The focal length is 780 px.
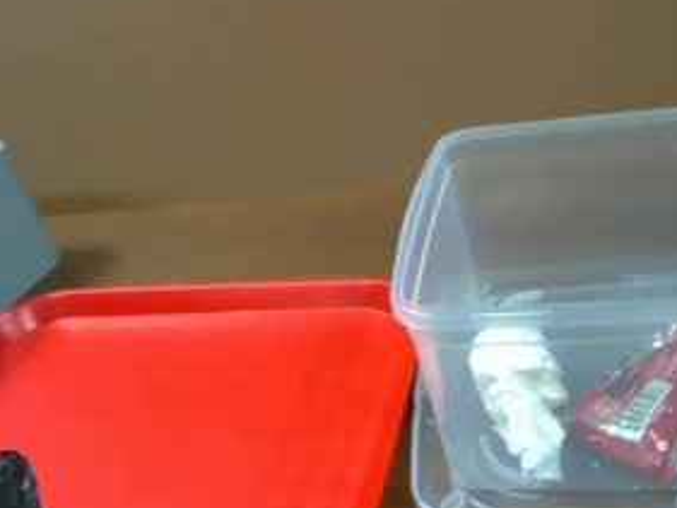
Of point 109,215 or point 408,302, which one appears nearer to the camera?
point 408,302

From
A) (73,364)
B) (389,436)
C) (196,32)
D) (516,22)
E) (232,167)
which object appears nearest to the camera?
(389,436)

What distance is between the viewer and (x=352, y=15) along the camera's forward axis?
1.891 feet

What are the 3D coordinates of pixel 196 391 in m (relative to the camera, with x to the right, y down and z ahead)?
(-0.076, 0.074, 0.440)

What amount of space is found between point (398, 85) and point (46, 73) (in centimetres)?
29.3

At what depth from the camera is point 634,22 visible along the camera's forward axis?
533mm

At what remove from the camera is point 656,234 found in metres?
0.425

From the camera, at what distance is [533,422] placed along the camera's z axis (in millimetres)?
304

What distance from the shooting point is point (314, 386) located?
0.421 m

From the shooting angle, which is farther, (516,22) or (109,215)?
(109,215)

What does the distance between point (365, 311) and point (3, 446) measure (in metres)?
0.206

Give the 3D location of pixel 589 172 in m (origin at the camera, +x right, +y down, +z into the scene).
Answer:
(0.136, -0.044, 0.411)

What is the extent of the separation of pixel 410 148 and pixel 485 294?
0.203m

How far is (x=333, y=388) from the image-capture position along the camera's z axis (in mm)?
415

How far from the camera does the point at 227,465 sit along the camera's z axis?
0.384 meters

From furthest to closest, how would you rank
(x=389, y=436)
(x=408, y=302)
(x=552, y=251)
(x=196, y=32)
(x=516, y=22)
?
1. (x=196, y=32)
2. (x=516, y=22)
3. (x=552, y=251)
4. (x=389, y=436)
5. (x=408, y=302)

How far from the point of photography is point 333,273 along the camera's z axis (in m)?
0.530

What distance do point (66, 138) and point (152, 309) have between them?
0.239 meters

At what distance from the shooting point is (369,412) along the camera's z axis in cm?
39.3

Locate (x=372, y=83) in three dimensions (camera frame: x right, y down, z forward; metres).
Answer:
(0.027, -0.133, 0.600)

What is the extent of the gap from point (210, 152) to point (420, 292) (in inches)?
15.53

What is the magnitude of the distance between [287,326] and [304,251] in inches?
3.92
